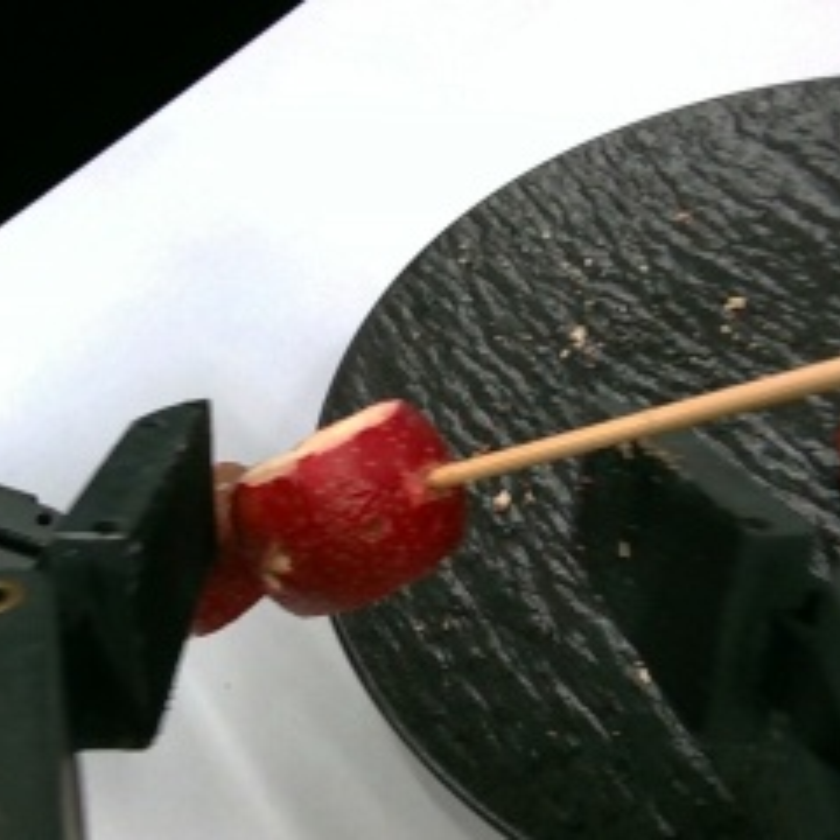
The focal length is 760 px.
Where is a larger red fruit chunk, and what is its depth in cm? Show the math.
Position in the image: (348, 526)
Opposite edges: (312, 438), (395, 589)
Apparent size = √((395 − 312)² + (589 − 438)²) = 172 px
Real size ≈ 2.3 cm
Distance = focal length × real size ÷ apparent size = 760 × 2.3 ÷ 172 = 10.2 cm
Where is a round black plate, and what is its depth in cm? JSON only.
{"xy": [806, 218], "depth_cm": 19.1}
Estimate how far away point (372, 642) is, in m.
0.160
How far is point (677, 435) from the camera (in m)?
0.089
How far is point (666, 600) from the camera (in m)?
0.084
